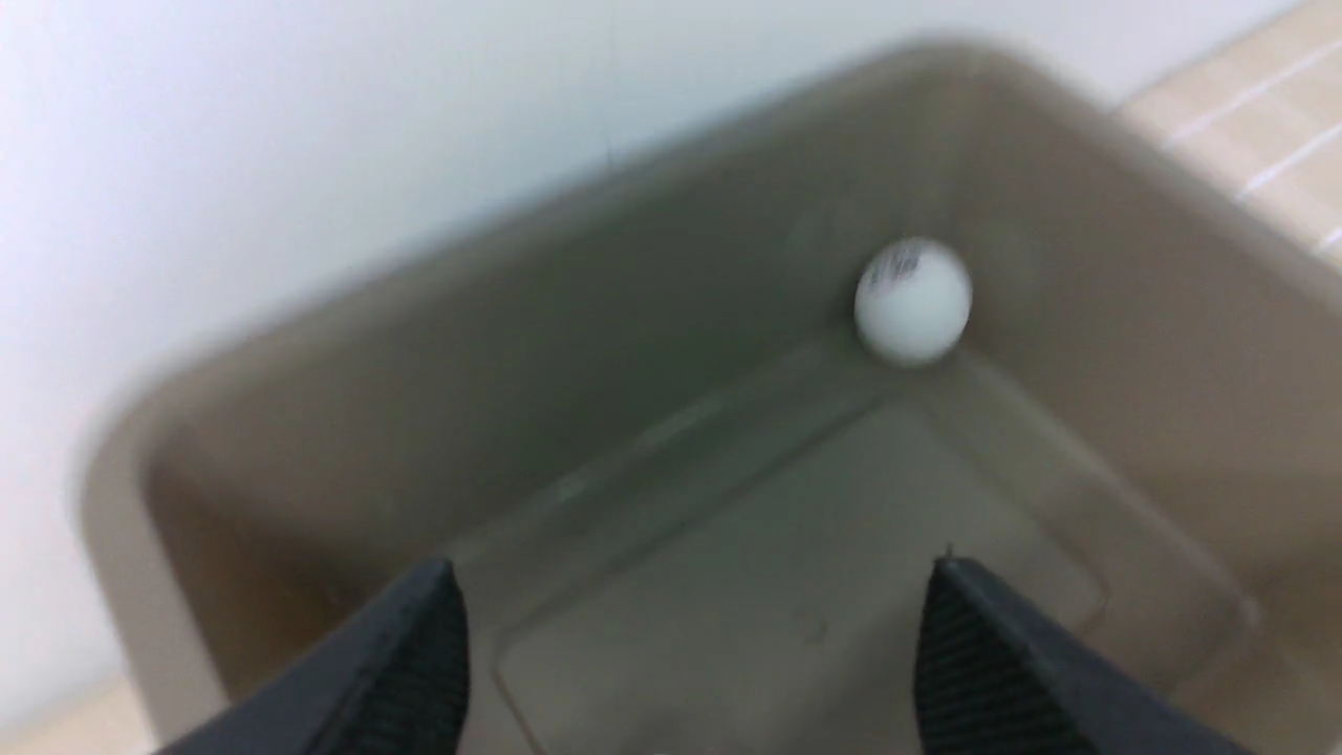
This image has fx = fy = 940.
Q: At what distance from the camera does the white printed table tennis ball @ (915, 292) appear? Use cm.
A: around 33.9 cm
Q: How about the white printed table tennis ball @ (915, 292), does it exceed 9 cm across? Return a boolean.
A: false
